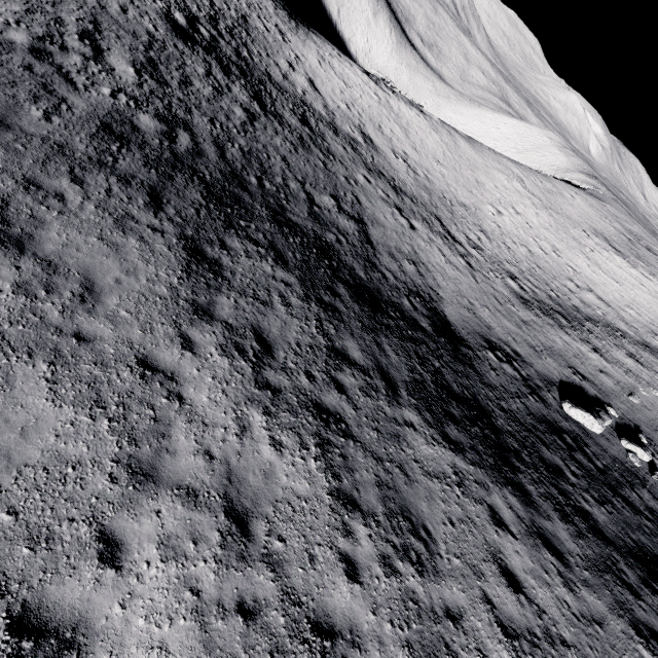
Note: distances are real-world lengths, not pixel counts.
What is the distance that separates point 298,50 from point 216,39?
10625mm

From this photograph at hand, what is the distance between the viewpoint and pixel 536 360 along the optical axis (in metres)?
16.6

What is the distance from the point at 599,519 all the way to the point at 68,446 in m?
14.1

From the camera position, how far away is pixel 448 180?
3100 centimetres

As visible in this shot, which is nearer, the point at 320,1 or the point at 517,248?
the point at 517,248

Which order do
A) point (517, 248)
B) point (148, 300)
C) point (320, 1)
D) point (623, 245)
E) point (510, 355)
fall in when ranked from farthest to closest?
point (320, 1)
point (623, 245)
point (517, 248)
point (510, 355)
point (148, 300)

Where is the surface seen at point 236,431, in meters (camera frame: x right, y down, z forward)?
(-1.97, 2.19, 7.04)

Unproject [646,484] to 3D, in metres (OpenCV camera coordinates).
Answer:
(12.17, 5.98, 12.62)

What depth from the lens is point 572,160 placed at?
251 ft

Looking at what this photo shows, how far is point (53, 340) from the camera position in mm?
6398

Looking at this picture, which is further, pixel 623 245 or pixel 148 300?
pixel 623 245

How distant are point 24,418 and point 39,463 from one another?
0.82 m

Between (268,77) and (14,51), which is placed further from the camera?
(268,77)

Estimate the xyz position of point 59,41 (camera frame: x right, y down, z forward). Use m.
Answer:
(-10.08, -10.73, 12.29)

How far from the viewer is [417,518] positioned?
25.0ft

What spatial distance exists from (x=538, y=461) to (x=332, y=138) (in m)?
22.7

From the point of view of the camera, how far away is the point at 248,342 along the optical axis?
8.70 metres

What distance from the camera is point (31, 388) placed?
5.76 m

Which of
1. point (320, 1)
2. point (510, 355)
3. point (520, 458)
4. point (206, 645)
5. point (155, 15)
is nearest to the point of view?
point (206, 645)

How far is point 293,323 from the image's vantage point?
32.7 feet

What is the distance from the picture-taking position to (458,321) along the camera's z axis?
15.8m

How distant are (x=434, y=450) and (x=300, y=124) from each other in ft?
69.7

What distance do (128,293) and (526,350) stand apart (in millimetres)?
17663
